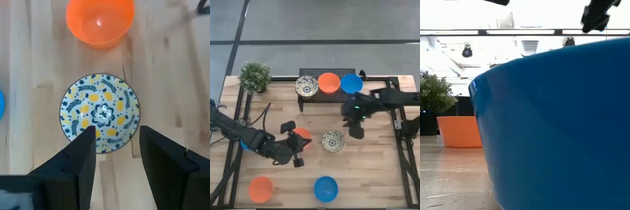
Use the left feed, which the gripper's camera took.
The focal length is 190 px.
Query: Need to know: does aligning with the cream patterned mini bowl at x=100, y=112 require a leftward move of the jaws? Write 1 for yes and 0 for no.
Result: 1
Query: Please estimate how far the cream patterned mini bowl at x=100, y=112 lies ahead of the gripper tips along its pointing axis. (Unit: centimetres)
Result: 20.2cm.
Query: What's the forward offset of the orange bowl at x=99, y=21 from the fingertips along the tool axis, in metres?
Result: 0.299m.
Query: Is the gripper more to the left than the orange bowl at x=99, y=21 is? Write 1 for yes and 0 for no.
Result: 0
